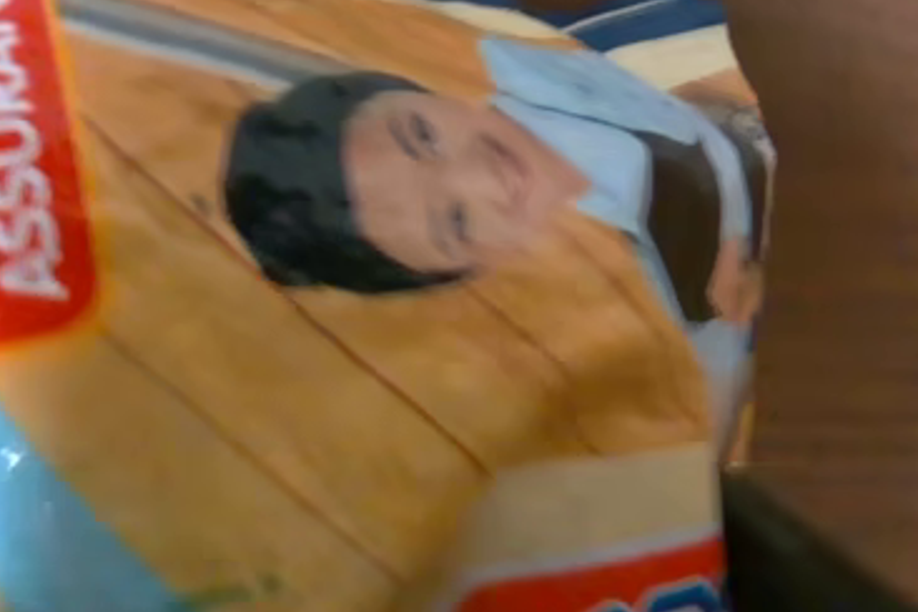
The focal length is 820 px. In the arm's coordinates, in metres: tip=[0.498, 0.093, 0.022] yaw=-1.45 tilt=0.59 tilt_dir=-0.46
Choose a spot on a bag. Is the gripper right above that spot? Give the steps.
Bag: at (292, 226)
Where the gripper would land: (407, 545)
Gap right in the picture ≈ -0.020 m
Gap up in the picture ≈ 0.035 m
Picture right, in the arm's axes = (cos(yaw), sin(yaw)) = (cos(-1.45), sin(-1.45)) = (0.121, -0.993)
Picture up, in the arm's axes = (-sin(yaw), cos(yaw)) = (0.993, 0.121)
Move = gap right * picture right + gap up * picture up = -0.020 * (0.121, -0.993) + 0.035 * (0.993, 0.121) = (0.032, 0.024) m
Target = tip + move = (0.498, 0.093) + (0.032, 0.024) = (0.530, 0.117) m
Length of the move = sqrt(0.032^2 + 0.024^2) = 0.040 m
Lined up (within 0.02 m)? 0.040 >= 0.02, so no
